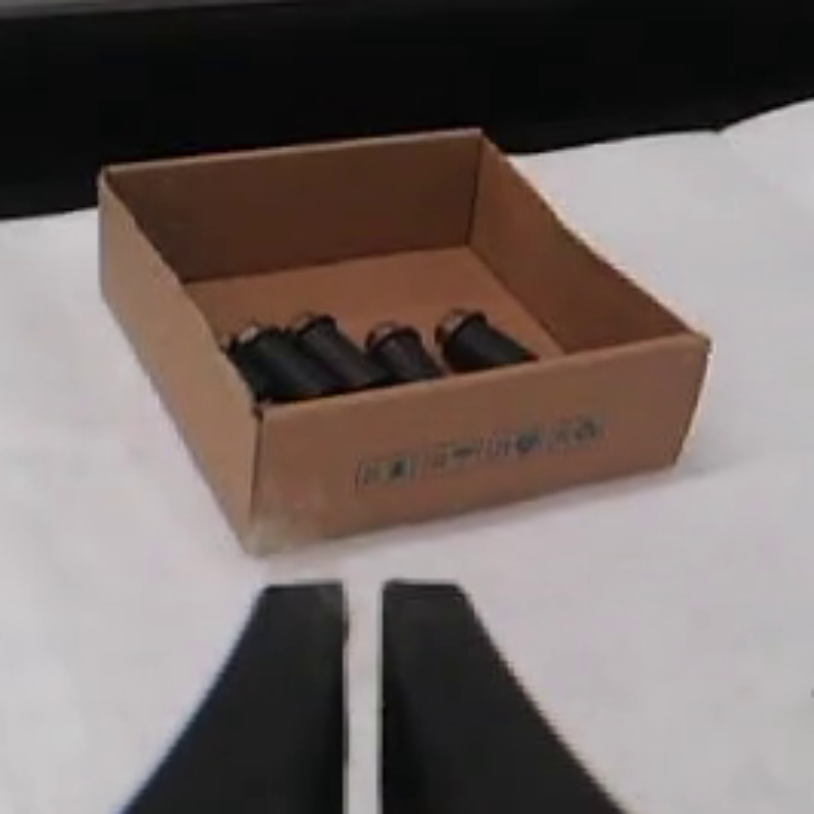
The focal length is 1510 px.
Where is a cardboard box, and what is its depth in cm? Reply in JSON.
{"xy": [485, 454], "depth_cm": 44.8}
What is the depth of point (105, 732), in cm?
37.2
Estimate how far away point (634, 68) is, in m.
0.75
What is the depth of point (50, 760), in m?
0.36
